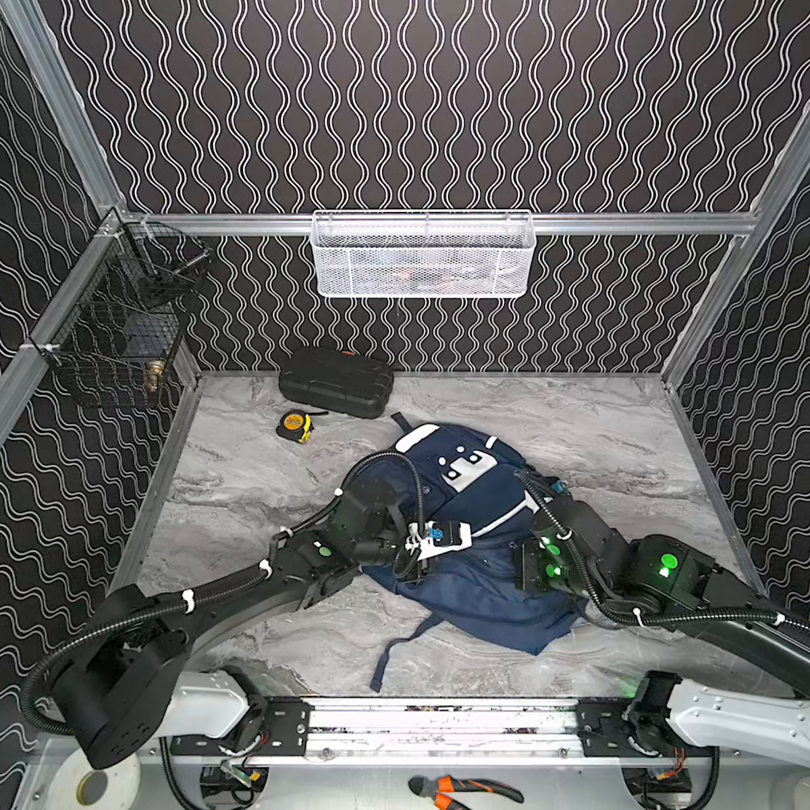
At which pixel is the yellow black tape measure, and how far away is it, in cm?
(298, 426), 108.9 cm
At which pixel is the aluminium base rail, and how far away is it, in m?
(609, 729), 0.753 m
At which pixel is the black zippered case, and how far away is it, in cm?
(360, 384), 112.6 cm
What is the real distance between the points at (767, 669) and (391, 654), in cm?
53.5
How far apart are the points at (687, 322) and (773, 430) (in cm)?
33.9
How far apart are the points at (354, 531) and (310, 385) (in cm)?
55.8
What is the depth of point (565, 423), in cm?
114.1
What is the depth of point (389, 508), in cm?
63.7
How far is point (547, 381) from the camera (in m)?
1.223
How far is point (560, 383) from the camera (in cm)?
121.5
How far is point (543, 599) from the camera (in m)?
0.757
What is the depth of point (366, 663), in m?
0.823
